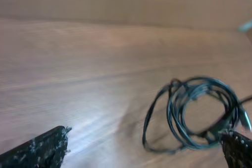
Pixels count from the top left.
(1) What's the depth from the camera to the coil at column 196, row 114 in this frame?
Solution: 469 mm
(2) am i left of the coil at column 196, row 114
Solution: yes
